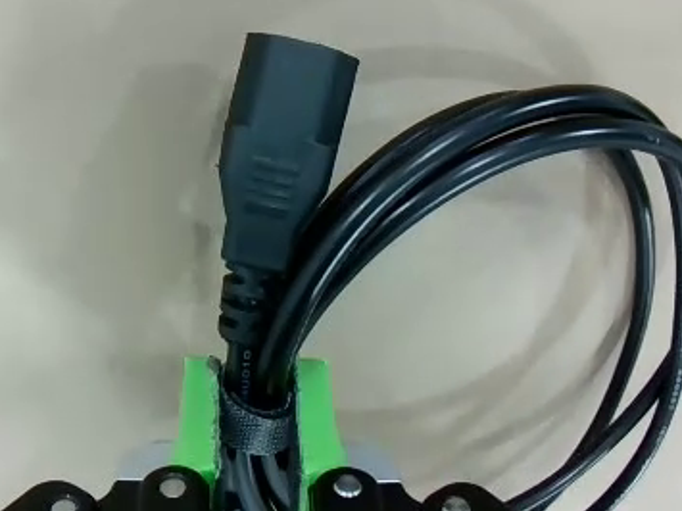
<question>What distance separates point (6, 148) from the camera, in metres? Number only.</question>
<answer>0.140</answer>
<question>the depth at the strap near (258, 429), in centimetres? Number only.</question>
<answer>13.3</answer>
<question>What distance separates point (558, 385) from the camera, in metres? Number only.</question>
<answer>0.226</answer>
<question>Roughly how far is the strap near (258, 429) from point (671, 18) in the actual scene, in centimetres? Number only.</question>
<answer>15.0</answer>
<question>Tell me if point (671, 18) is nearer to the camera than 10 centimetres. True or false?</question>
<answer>False.</answer>
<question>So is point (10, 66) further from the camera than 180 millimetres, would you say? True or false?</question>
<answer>False.</answer>
